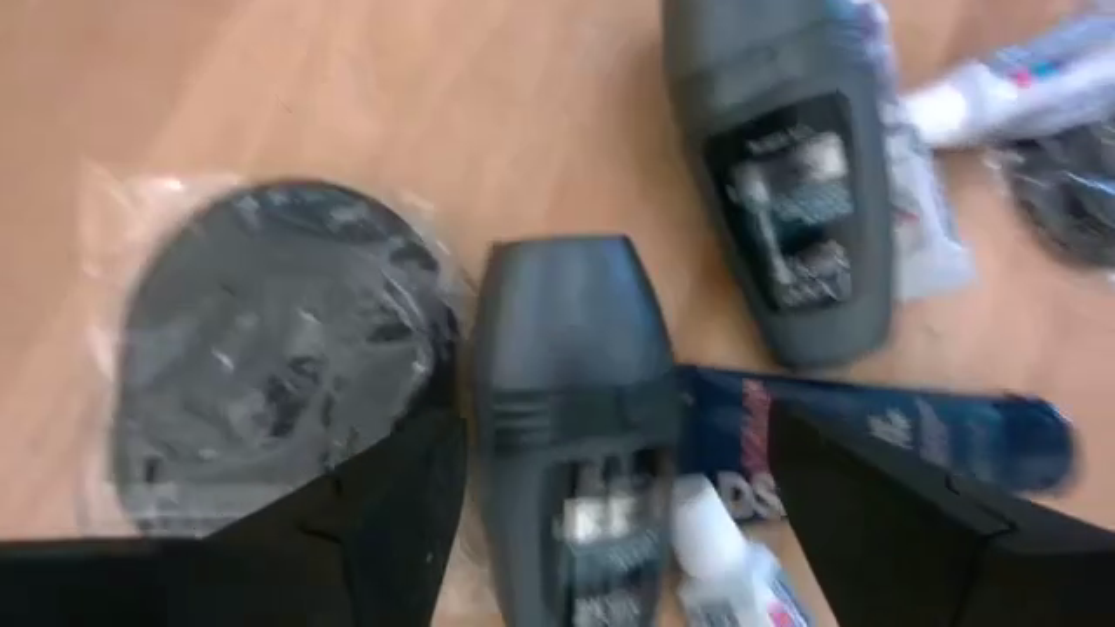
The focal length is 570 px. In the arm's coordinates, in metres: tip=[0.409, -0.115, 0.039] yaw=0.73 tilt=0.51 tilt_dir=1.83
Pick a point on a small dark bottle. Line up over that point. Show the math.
Small dark bottle: pixel (567, 418)
Spot straight below the gripper: (614, 418)
Gap right in the picture ≈ -0.011 m
Gap up in the picture ≈ 0.000 m
Picture right, in the arm's axes = (cos(yaw), sin(yaw)) = (cos(0.73), sin(0.73)) = (0.745, 0.667)
Picture up, in the arm's axes = (-sin(yaw), cos(yaw)) = (-0.667, 0.745)
Move = gap right * picture right + gap up * picture up = -0.011 * (0.745, 0.667) + 0.000 * (-0.667, 0.745) = (-0.008, -0.007) m
New position = tip + move = (0.409, -0.115) + (-0.008, -0.007) = (0.401, -0.122) m
Distance to move = sqrt((-0.008)^2 + (-0.007)^2) = 0.011 m
Lined up before the move (within 0.02 m)? 0.011 < 0.02, so yes
